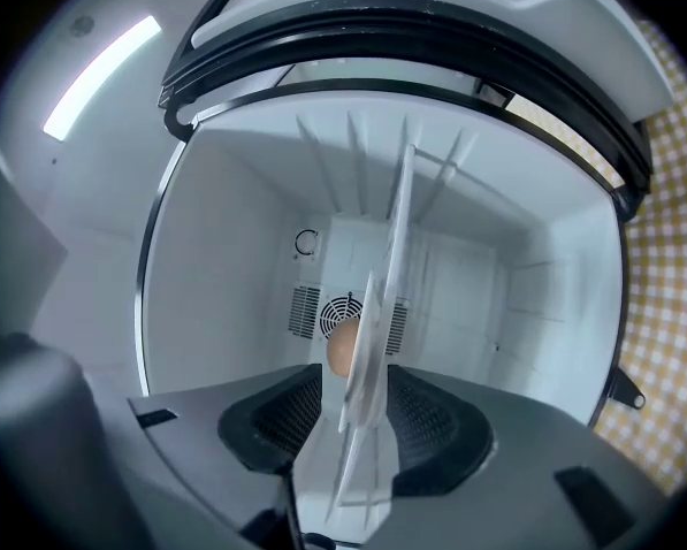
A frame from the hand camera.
- pixel (312,207) distance from viewpoint: 273 mm.
- pixel (230,368) range from camera: 201 mm.
- estimated depth of pixel (275,325): 297 mm.
- measured distance pixel (230,368) to pixel (312,207): 271 mm.
- pixel (311,155) camera range: 151 mm.
- farther target (pixel (216,223), pixel (464,371)): Pixel (464,371).
